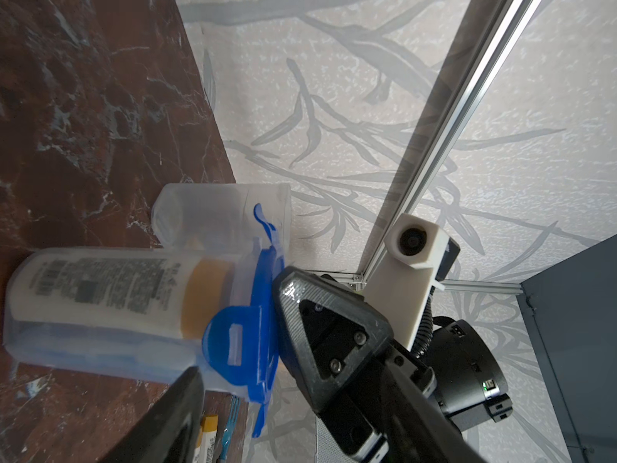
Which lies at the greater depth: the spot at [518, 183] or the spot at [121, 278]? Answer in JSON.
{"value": "spot at [518, 183]"}
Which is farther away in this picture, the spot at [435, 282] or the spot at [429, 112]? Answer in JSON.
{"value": "spot at [429, 112]"}
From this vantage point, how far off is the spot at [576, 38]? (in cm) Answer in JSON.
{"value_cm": 35.8}
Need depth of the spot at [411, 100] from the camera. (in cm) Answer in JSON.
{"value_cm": 43.3}
